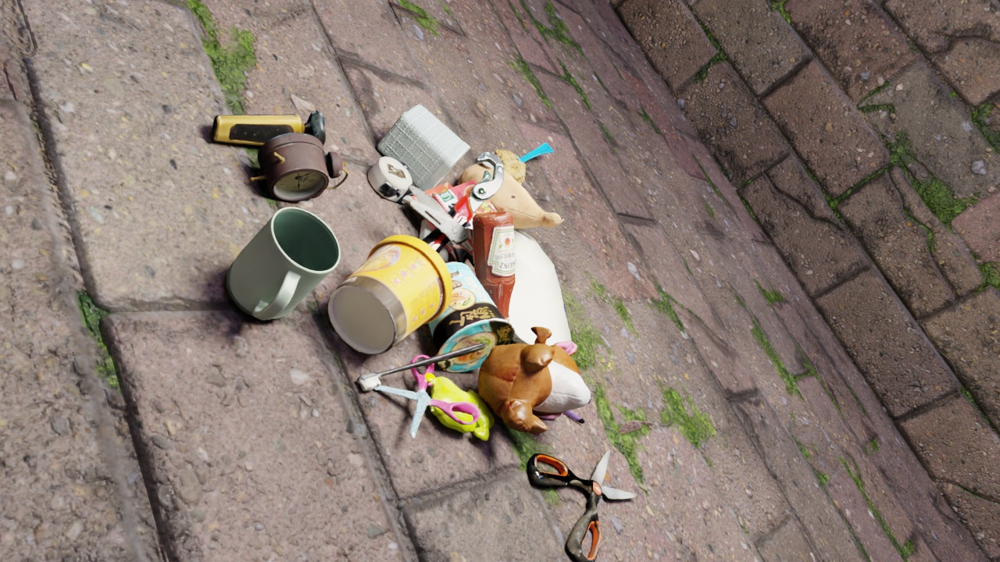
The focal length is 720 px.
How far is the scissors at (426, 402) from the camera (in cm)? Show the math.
Opposite edges: (373, 387), (479, 417)
Actual size across the line of sight ~ 13.2 cm
Size in pixels = sqrt((479 - 373)**2 + (417 - 387)**2) = 110 px
Distance = focal length * actual size / size in pixels = 720 * 13.2 / 110 = 86.4 cm
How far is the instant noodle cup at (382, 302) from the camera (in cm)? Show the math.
Opposite edges: (344, 342), (436, 251)
Actual size across the line of sight ~ 15.6 cm
Size in pixels = sqrt((436 - 344)**2 + (342 - 251)**2) = 129 px
Distance = focal length * actual size / size in pixels = 720 * 15.6 / 129 = 87.1 cm
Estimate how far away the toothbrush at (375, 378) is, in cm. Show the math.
Opposite edges: (358, 385), (485, 343)
Actual size across the line of sight ~ 16.2 cm
Size in pixels = sqrt((485 - 358)**2 + (385 - 343)**2) = 134 px
Distance = focal length * actual size / size in pixels = 720 * 16.2 / 134 = 87.0 cm
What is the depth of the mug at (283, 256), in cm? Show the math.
Opposite edges: (323, 221), (238, 307)
Actual size across the line of sight ~ 12.8 cm
Size in pixels = sqrt((323 - 238)**2 + (307 - 221)**2) = 121 px
Distance = focal length * actual size / size in pixels = 720 * 12.8 / 121 = 76.2 cm
